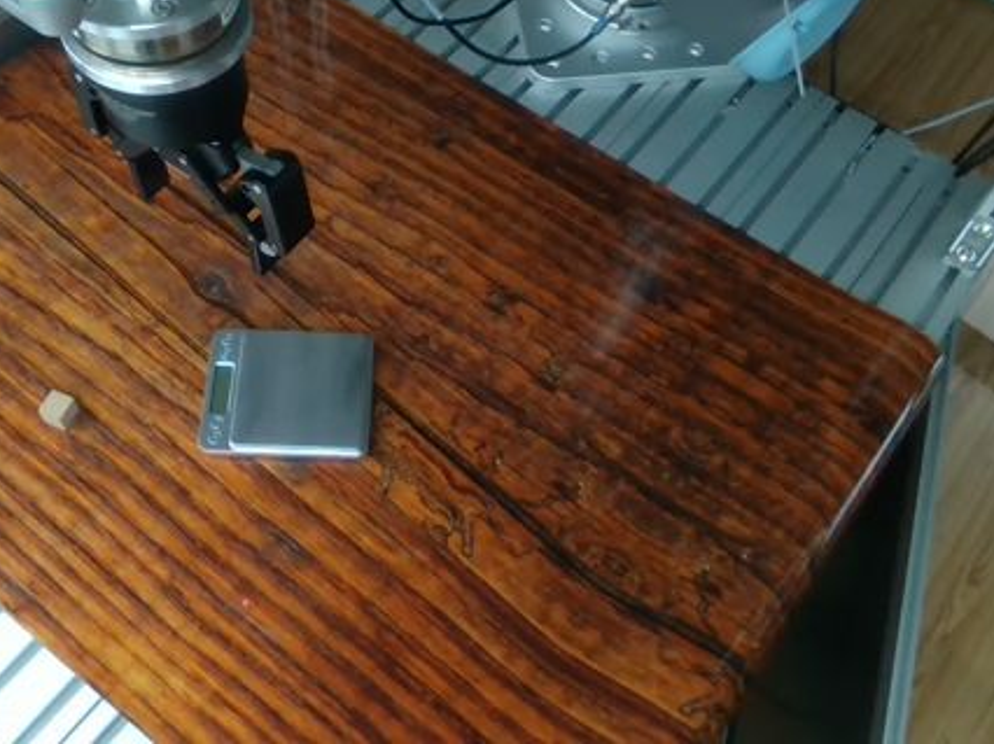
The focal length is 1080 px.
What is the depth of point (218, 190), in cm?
57.0
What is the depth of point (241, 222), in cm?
58.6
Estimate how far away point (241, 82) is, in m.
0.534
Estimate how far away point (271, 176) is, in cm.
54.0
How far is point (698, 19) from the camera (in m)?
0.911
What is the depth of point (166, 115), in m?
0.512
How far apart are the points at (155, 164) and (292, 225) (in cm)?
11.7
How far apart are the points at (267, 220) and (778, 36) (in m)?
0.503
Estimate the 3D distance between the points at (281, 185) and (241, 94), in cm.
4.9
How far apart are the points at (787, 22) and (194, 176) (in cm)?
52.6
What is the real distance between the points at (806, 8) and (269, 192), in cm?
51.8
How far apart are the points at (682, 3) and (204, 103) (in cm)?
54.6
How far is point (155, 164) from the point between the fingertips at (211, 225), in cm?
4.9
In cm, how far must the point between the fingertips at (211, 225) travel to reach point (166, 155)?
7.1
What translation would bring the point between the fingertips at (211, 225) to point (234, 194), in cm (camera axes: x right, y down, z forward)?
2.5, -1.0, -7.0
